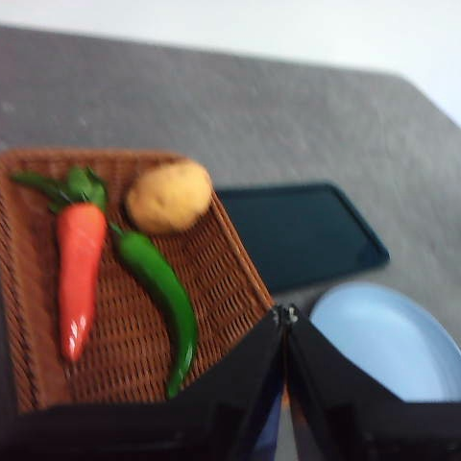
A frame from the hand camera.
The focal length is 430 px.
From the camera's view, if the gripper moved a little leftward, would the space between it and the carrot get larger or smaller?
smaller
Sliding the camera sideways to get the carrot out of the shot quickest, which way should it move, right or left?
right
